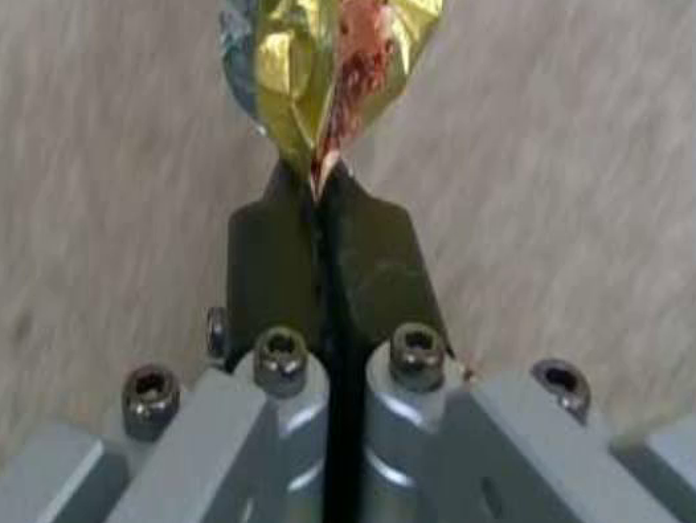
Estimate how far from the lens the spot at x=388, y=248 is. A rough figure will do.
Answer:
Around 117 mm
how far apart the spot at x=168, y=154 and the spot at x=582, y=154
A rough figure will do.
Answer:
Around 114 mm
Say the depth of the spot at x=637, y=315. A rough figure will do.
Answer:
Around 187 mm
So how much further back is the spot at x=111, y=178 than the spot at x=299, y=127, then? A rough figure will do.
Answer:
Around 24 mm
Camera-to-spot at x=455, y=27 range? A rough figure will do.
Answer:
Around 184 mm
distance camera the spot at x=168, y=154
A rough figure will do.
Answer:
Around 152 mm
